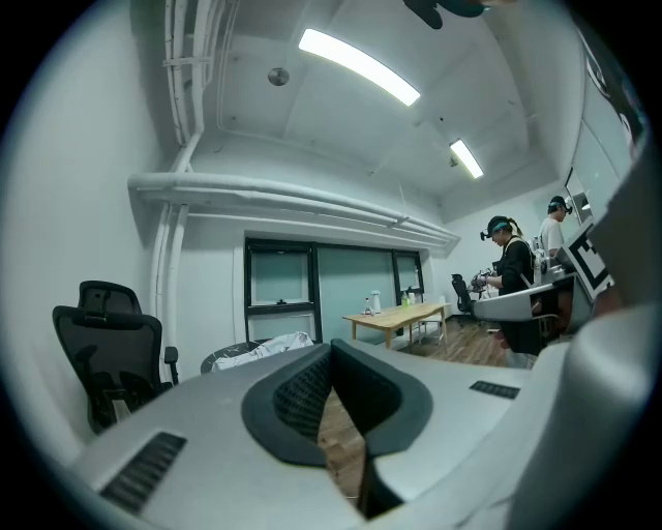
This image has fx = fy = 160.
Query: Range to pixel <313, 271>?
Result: around 2.07 metres
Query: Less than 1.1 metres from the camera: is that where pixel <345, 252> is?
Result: nope
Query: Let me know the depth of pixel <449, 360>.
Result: around 1.53 metres
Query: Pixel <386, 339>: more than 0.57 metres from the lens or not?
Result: yep
